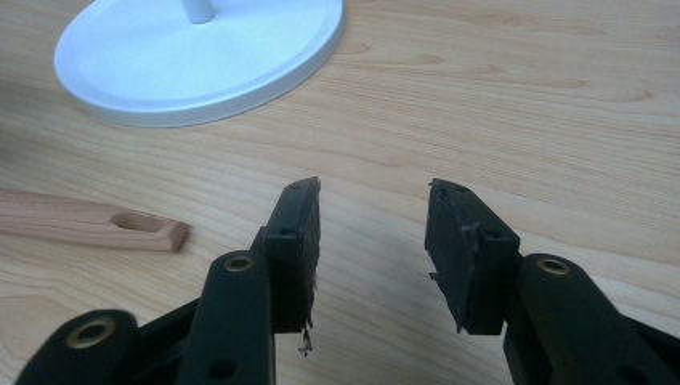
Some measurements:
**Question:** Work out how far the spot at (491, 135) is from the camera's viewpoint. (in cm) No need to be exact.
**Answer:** 19 cm

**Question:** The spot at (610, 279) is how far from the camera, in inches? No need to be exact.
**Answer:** 5 in

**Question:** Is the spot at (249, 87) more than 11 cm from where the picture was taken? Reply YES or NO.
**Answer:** YES

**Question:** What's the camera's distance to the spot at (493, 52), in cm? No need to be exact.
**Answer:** 23 cm

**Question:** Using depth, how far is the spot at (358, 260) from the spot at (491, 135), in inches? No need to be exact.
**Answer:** 4 in

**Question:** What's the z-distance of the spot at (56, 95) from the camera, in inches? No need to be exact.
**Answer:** 9 in

